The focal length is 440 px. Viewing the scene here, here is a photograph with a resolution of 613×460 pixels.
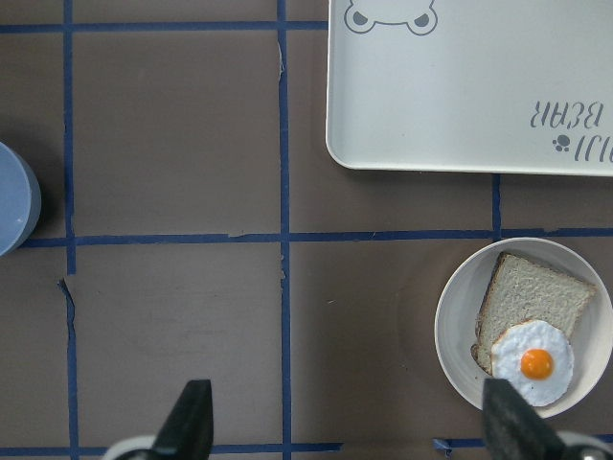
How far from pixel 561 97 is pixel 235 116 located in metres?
0.37

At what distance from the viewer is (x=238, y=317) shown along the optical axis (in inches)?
19.68

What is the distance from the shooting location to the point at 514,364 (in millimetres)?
476

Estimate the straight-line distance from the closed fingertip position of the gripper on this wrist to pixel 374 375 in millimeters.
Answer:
363

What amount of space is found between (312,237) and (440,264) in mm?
148

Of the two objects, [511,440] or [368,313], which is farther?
[368,313]

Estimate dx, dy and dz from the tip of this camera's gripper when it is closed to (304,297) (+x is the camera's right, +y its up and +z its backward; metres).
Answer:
(-0.019, -0.019, -0.340)

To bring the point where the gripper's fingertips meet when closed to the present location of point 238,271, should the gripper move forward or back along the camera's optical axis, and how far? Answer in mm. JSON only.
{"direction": "forward", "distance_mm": 339}

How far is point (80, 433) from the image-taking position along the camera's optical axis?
498 mm

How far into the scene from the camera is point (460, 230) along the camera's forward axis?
1.647 ft

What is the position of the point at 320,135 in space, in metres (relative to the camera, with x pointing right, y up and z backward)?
(0.011, 0.105, -0.499)

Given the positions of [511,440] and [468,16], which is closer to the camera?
[511,440]

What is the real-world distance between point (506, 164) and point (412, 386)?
0.27 m

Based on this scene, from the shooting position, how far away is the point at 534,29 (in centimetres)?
49.9

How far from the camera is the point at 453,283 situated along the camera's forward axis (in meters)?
0.48

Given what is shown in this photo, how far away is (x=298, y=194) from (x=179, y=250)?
0.485 feet

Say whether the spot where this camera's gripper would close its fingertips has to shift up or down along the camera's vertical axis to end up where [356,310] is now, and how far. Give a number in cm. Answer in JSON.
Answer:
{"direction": "down", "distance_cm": 3.3}

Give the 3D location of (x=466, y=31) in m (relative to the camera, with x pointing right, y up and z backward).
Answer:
(0.176, 0.223, -0.498)

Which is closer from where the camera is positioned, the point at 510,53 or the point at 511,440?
the point at 511,440

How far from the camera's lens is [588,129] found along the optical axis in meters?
0.50

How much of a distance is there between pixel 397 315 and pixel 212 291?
0.694 ft

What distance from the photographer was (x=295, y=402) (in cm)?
50.2

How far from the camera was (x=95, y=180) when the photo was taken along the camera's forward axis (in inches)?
19.51

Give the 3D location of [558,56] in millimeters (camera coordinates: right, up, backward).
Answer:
(281, 196, -500)

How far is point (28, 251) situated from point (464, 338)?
0.50 metres
